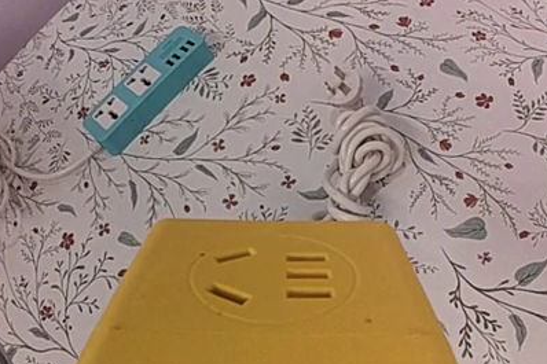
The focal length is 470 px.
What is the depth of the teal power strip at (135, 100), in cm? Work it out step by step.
Real size ≈ 15.8 cm
Edges: (96, 140), (201, 35)
Apparent size = sqrt((201 - 96)^2 + (140 - 35)^2) = 148 px
Distance from the camera = focal length * real size / apparent size = 470 * 15.8 / 148 = 50.2 cm
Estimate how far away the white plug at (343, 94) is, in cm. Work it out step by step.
Real size ≈ 3.4 cm
Edges: (343, 70), (343, 109)
Apparent size = 109 - 70 = 39 px
Distance from the camera = focal length * real size / apparent size = 470 * 3.4 / 39 = 41.0 cm
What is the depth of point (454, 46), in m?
0.43
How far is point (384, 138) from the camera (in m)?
0.36
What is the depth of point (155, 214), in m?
0.43
